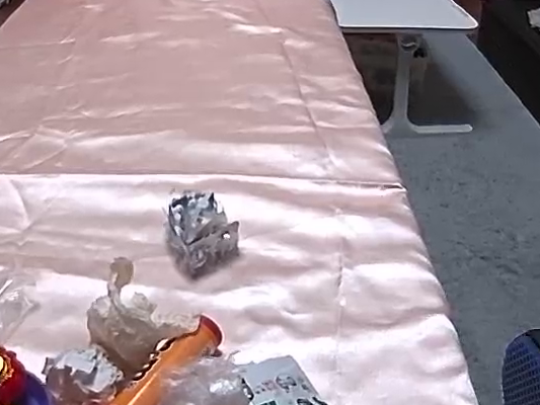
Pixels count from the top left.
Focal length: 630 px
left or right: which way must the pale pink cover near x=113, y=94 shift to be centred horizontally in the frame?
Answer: Right
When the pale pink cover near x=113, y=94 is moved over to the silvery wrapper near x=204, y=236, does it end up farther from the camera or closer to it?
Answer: Closer
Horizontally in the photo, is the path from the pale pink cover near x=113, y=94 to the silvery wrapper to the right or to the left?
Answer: Right
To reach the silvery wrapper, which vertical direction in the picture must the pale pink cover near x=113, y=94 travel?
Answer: Down
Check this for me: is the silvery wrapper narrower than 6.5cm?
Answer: Yes
